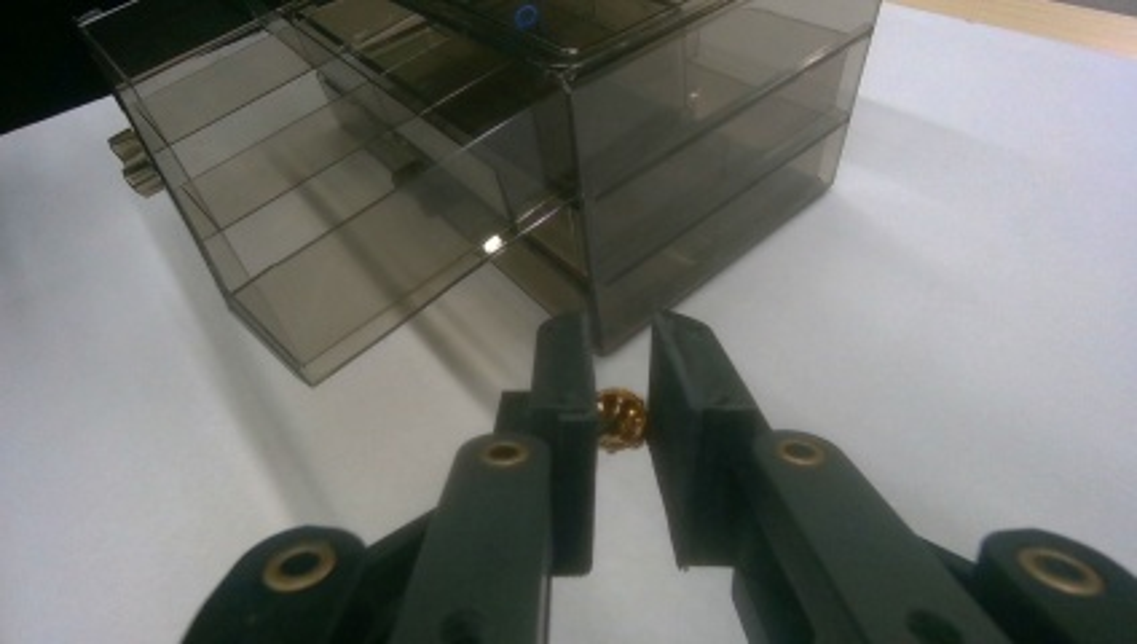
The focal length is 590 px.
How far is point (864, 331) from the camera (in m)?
0.20
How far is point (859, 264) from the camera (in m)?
0.22
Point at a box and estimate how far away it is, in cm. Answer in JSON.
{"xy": [698, 122], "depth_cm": 16.8}
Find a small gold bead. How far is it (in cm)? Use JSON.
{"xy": [618, 419], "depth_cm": 8.8}
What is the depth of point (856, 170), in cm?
25.9
